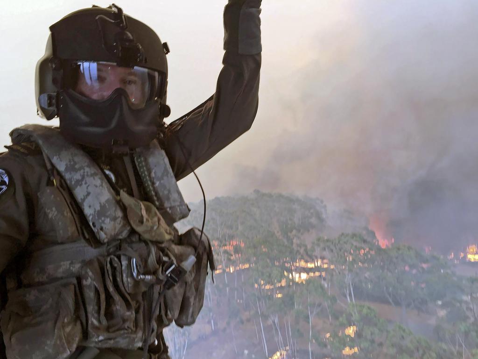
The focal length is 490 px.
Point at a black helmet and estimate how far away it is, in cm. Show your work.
Location: (87, 72)
Opposite edges: (75, 11), (134, 146)
Size in pixels = sqrt((134 - 75)^2 + (146 - 11)^2) = 147 px
True size ≈ 30.5 cm
Depth = focal length * true size / size in pixels = 490 * 30.5 / 147 = 101.7 cm
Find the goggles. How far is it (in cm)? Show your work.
Location: (114, 79)
Opposite edges: (67, 75), (162, 87)
Size in pixels = sqrt((162 - 67)^2 + (87 - 75)^2) = 96 px
True size ≈ 20.1 cm
Depth = focal length * true size / size in pixels = 490 * 20.1 / 96 = 102.6 cm
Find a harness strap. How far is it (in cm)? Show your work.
Location: (71, 253)
Opposite edges: (31, 259), (118, 246)
Size in pixels = sqrt((118 - 31)^2 + (259 - 246)^2) = 88 px
True size ≈ 17.3 cm
Depth = focal length * true size / size in pixels = 490 * 17.3 / 88 = 96.3 cm
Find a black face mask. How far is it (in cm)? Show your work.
Location: (108, 121)
Opposite edges: (59, 115), (158, 127)
Size in pixels = sqrt((158 - 59)^2 + (127 - 115)^2) = 100 px
True size ≈ 20.5 cm
Depth = focal length * true size / size in pixels = 490 * 20.5 / 100 = 100.5 cm
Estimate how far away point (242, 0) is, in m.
1.08
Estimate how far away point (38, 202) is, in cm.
94.8
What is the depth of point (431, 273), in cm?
152.8
